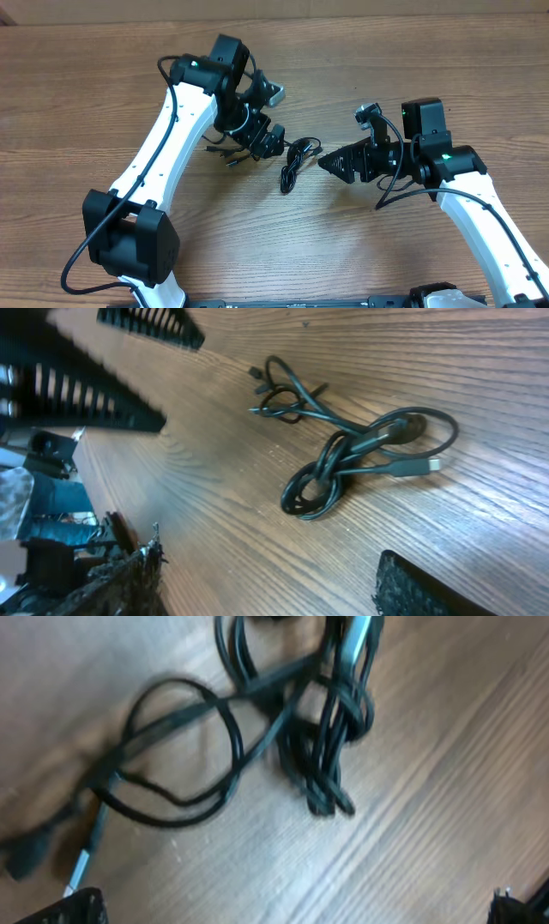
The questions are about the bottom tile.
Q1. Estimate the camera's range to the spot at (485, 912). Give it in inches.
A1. Its depth is about 14 inches.

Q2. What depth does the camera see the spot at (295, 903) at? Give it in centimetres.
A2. That's 28 centimetres.

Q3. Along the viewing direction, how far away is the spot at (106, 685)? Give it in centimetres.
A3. 22 centimetres or so.

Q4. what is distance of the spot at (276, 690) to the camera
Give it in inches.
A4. I'd estimate 9 inches.

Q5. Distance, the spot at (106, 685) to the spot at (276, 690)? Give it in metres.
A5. Just about 0.09 metres.

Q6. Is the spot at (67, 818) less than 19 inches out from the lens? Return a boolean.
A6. True

